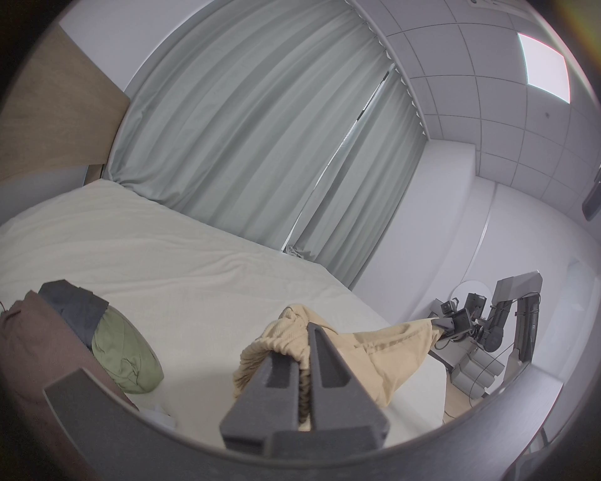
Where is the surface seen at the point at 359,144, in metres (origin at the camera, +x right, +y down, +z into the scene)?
(0.554, -0.905, 1.344)

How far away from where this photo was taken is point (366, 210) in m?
1.782

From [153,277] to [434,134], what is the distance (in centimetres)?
343.2

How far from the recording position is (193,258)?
21.62 inches

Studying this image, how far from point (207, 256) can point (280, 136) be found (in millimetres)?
916

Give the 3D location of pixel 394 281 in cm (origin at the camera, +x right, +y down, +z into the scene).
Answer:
(122.9, 52.7, 190.0)

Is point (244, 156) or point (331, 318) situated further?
point (244, 156)

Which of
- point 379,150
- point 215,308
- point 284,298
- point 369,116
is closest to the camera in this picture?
point 215,308

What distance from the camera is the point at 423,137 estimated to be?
74.08 inches

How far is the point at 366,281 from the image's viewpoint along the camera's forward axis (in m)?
2.126

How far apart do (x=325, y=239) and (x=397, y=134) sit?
61.36 inches

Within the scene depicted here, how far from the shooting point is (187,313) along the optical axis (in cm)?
32.4

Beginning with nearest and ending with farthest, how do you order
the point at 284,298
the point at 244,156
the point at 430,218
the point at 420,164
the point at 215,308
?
the point at 215,308, the point at 284,298, the point at 244,156, the point at 430,218, the point at 420,164

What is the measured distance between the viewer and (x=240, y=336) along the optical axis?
1.178 ft

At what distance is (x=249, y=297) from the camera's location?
541 millimetres

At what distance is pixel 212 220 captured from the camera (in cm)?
103.6

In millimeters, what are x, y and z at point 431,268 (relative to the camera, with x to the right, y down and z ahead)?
(1625, 340, 1666)

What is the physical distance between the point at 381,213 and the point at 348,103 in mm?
1326

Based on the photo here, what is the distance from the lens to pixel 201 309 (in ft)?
1.194

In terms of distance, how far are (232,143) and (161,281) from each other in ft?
3.071

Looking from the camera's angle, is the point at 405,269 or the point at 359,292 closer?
the point at 405,269

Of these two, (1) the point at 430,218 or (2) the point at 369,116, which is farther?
(1) the point at 430,218

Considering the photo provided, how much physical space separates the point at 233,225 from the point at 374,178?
4.900 ft
